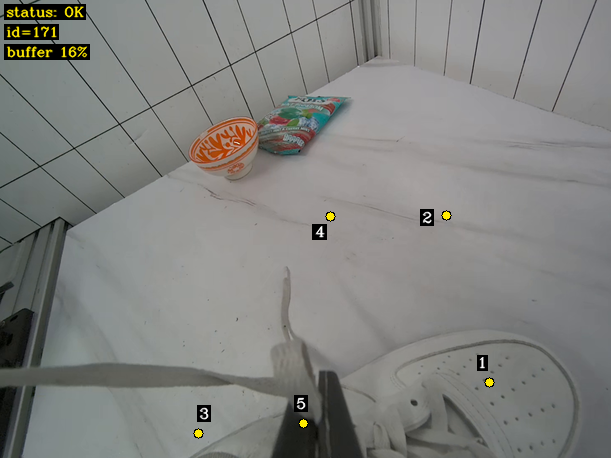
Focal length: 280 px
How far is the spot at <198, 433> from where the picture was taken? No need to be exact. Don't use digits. twenty-five centimetres
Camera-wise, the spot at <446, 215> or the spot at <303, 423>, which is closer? the spot at <303, 423>
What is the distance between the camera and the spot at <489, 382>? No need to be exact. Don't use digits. sixteen centimetres
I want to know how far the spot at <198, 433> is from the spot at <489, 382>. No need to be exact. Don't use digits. twenty-three centimetres
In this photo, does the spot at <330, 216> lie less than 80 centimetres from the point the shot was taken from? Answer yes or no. yes
